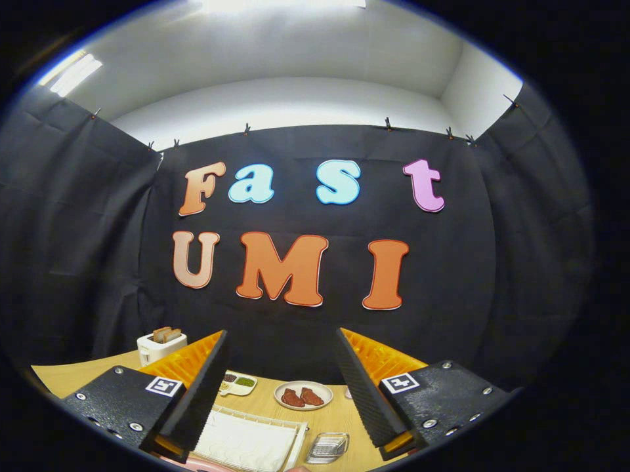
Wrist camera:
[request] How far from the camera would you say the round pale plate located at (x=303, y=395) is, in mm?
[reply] 520 mm
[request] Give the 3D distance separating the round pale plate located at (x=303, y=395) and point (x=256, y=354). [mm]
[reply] 294 mm
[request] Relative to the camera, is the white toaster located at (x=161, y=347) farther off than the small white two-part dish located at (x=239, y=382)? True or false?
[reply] False
